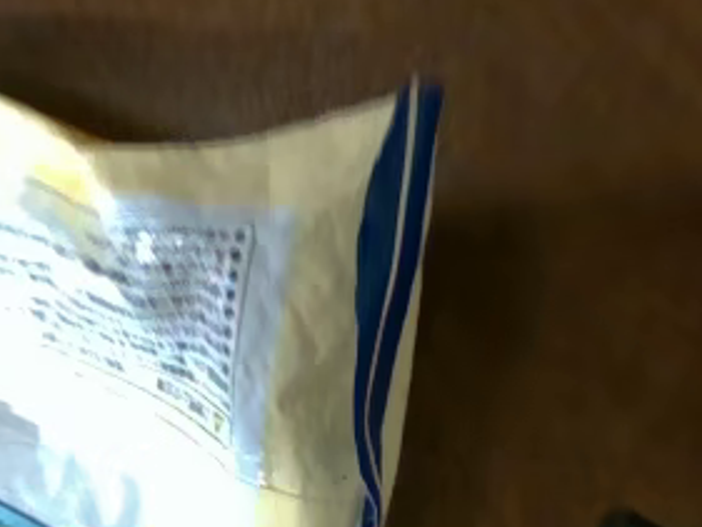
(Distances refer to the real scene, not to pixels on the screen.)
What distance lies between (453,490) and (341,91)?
0.08 metres

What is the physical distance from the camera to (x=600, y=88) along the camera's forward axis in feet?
0.49

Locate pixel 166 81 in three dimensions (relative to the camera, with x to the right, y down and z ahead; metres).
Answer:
(-0.043, -0.043, 0.185)

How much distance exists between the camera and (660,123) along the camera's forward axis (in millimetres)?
145

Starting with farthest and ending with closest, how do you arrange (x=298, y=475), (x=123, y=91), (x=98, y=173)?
(x=123, y=91), (x=98, y=173), (x=298, y=475)

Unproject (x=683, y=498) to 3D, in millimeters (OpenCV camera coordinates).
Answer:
(50, 36, 134)

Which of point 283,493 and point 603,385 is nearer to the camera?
point 283,493

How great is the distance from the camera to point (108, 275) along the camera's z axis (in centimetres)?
13.1

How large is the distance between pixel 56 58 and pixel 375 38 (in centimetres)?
8.7

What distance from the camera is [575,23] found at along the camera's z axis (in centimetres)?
15.3

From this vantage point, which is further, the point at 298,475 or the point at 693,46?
the point at 693,46

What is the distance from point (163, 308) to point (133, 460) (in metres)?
0.03

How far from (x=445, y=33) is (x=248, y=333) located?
0.259ft

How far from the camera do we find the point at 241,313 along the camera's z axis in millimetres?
116

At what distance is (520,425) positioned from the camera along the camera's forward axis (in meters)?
0.14

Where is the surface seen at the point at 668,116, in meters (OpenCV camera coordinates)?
(0.053, -0.025, 0.145)

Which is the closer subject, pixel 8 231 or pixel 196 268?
pixel 196 268

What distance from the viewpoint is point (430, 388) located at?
0.493ft

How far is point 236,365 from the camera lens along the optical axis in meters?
0.12

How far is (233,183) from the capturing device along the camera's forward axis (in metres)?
0.12

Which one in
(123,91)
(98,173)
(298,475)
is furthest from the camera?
(123,91)

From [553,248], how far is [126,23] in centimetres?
11.5

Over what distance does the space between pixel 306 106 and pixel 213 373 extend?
72 mm
